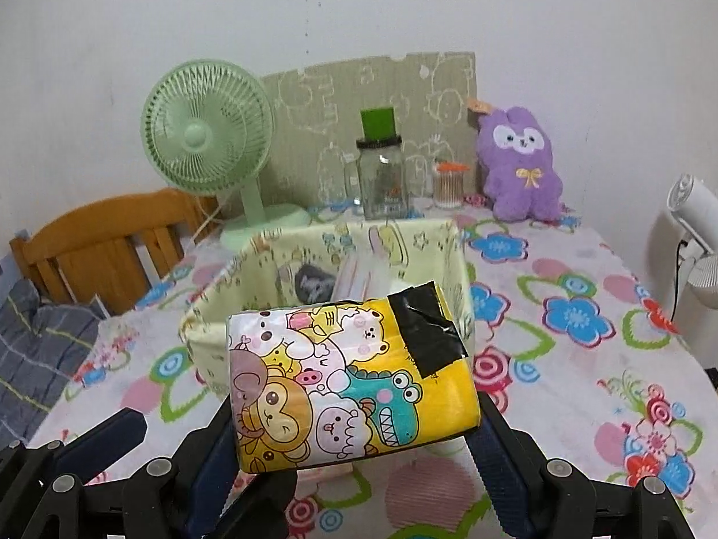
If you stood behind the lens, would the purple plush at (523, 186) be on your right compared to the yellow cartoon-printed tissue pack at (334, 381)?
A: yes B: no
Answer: A
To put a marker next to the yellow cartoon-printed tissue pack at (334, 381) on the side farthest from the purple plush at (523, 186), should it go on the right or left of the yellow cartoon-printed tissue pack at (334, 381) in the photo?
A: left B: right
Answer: A
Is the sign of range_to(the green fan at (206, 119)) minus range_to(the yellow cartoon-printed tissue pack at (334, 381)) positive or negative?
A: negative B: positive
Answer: B
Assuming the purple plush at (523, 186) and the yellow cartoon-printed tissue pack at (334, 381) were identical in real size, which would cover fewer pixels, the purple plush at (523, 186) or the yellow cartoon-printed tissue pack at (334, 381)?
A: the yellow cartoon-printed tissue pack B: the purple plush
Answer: B
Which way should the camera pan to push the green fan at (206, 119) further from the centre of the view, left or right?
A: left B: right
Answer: B
